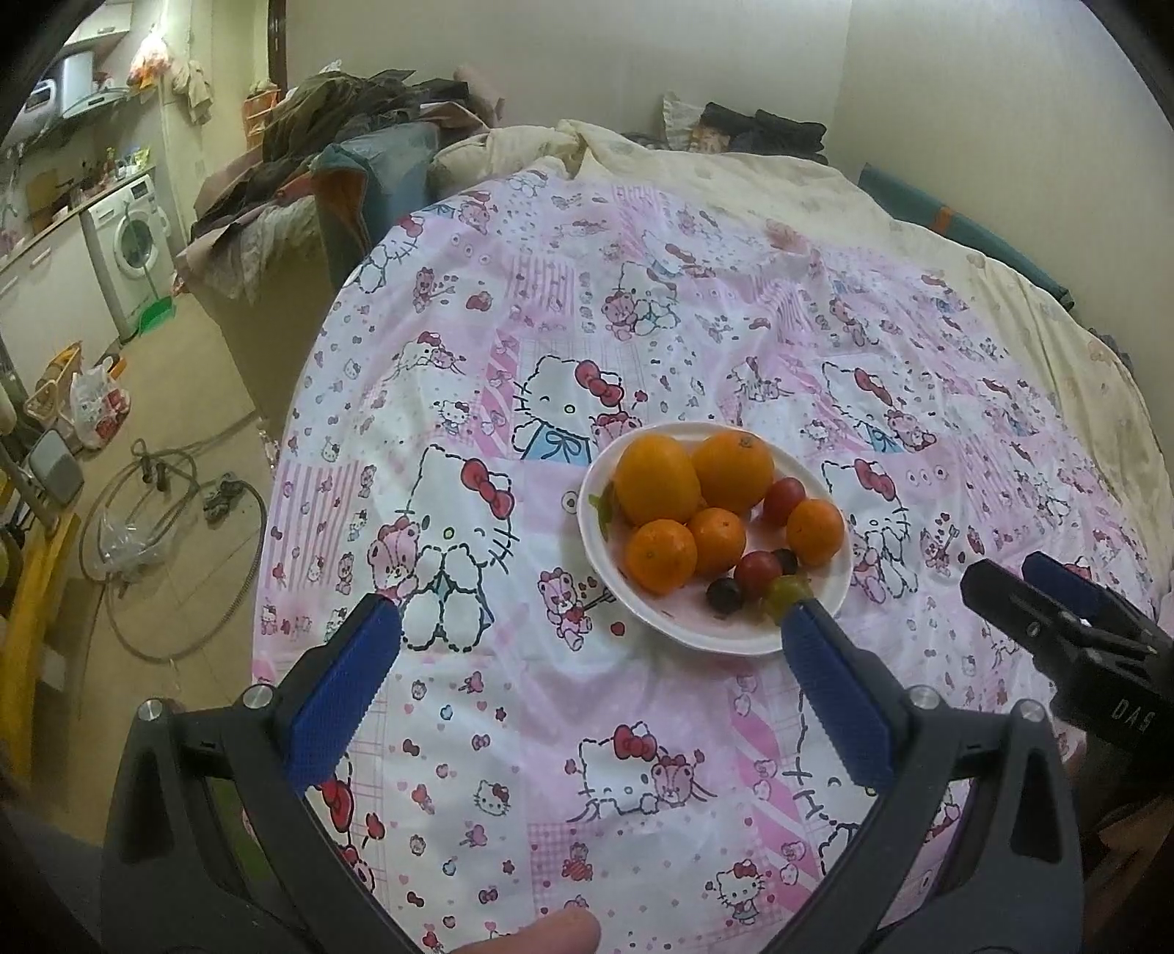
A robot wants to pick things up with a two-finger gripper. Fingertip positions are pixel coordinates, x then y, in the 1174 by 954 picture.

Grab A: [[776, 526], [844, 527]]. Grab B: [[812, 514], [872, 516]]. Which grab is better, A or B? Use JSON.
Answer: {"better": "A", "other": "finger_hits_object"}

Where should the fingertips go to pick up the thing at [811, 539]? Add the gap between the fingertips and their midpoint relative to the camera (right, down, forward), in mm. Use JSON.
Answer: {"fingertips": [[779, 504], [847, 562]], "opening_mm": 65, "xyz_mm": [155, 43, 285]}

